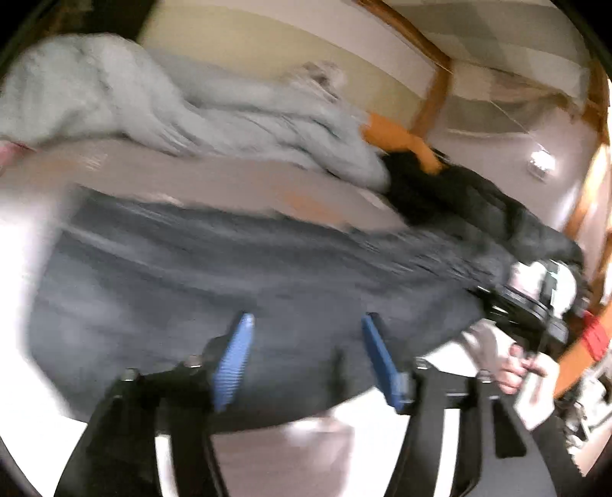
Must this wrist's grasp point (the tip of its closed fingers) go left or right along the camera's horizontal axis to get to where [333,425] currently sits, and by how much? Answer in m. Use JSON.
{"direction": "right", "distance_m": 0.024}

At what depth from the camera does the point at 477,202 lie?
0.465 metres

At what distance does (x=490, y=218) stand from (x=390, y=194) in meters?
0.370

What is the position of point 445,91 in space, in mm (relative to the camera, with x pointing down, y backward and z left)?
(-933, -913, -798)

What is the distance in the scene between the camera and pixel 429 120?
1049 millimetres

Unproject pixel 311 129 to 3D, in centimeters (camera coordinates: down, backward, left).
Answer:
(-38.0, -63.7, -2.2)

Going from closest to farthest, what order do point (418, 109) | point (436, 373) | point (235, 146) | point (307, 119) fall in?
point (436, 373) → point (235, 146) → point (307, 119) → point (418, 109)

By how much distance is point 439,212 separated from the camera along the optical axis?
56.4 cm

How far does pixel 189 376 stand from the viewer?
6.7 centimetres

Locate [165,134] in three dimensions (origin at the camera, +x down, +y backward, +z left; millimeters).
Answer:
(-271, -409, 311)

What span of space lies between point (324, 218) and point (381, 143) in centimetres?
69.0

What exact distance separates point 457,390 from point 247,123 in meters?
0.667

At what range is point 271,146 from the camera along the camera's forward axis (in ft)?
2.027

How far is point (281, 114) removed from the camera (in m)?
0.591

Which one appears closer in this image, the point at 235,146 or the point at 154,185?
the point at 154,185

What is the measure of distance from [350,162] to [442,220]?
1.123 feet

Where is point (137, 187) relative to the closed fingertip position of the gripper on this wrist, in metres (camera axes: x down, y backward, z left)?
(-0.150, -0.184, 0.285)

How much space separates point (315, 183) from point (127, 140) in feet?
1.756

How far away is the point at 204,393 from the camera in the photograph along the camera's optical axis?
6.0cm

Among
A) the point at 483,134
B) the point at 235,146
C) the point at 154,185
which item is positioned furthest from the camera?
the point at 483,134

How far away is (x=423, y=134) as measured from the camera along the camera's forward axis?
1.103 meters

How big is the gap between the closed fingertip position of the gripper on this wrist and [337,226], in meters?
0.347

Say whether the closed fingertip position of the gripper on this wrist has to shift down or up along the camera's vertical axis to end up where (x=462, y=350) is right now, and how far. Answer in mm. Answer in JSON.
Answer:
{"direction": "down", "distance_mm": 106}

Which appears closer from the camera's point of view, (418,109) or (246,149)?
(246,149)

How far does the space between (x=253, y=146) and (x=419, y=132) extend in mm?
1028

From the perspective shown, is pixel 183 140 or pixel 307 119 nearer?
pixel 183 140

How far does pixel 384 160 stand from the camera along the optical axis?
88.3 centimetres
